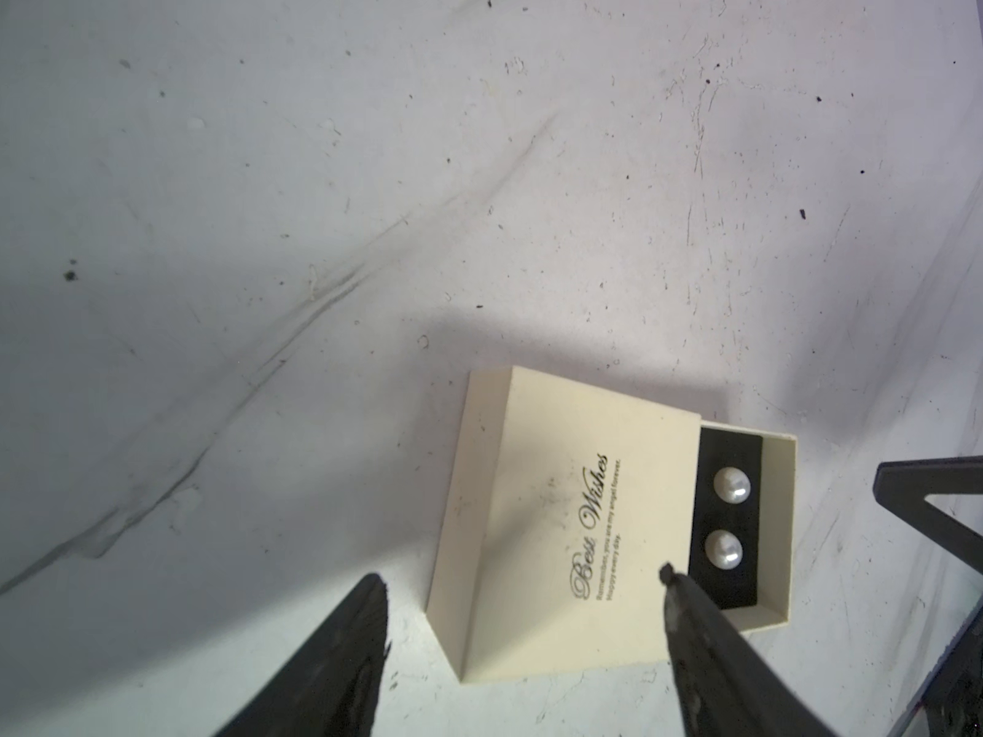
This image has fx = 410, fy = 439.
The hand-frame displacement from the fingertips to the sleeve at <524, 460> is 0.1 in left, 0.4 in up and 1.3 in forward.
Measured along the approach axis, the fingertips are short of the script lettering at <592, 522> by 1.2 in.
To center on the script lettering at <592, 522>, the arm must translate right.
